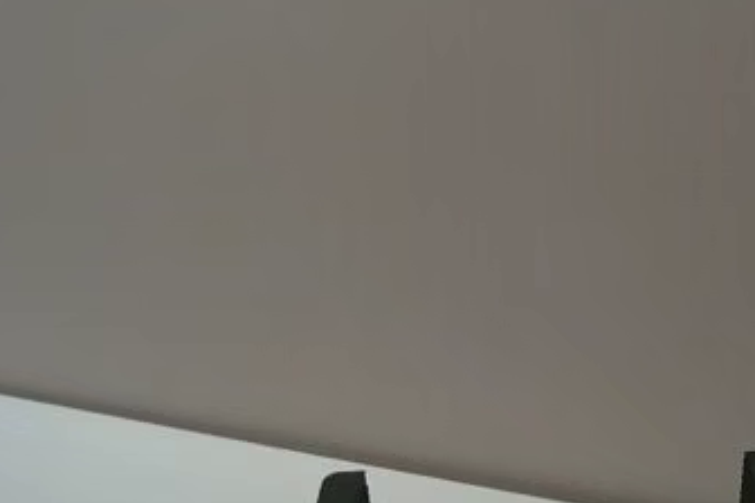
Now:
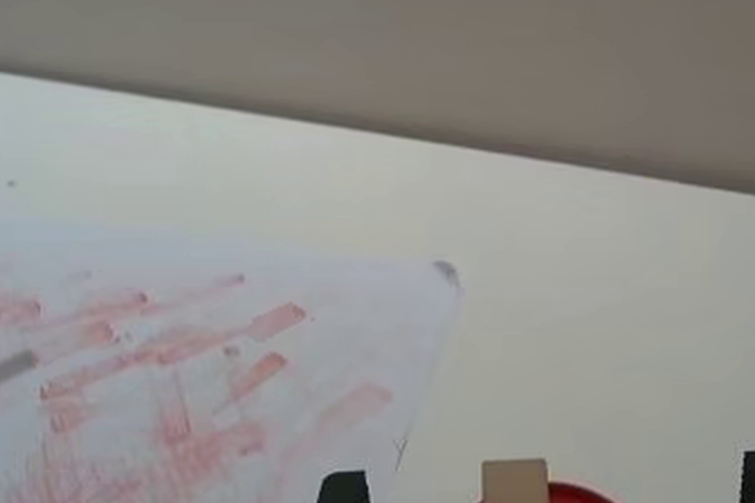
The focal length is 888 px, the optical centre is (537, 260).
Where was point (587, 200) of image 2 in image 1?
out of view
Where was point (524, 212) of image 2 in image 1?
out of view
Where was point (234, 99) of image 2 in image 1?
[264, 431]
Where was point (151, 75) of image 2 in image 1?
[188, 406]
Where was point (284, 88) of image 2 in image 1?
[312, 423]
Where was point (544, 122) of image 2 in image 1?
[555, 462]
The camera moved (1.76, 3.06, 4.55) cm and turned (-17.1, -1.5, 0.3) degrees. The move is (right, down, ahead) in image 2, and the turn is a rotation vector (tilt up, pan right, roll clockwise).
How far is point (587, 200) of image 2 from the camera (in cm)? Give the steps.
Match in image 1: out of view, so can't triangulate
Estimated depth ≈ 38.5 cm
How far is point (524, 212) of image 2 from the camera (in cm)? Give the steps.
Match in image 1: out of view, so can't triangulate
Estimated depth ≈ 37.9 cm
